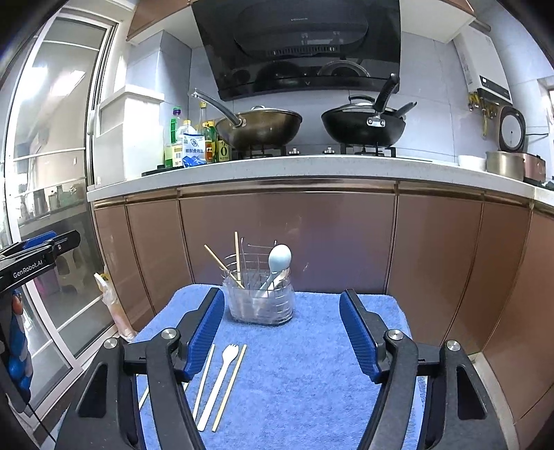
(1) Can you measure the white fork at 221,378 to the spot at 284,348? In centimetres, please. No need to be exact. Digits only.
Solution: 13
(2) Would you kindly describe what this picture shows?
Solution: In a kitchen, black gripper jaws face a blue surface with chopsticks, a white fork and a clear utensil holder, while two pans sit on a stove on the counter behind.
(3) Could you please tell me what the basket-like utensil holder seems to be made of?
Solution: Clear plastic
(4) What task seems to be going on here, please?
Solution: Sorting utensils into a holder
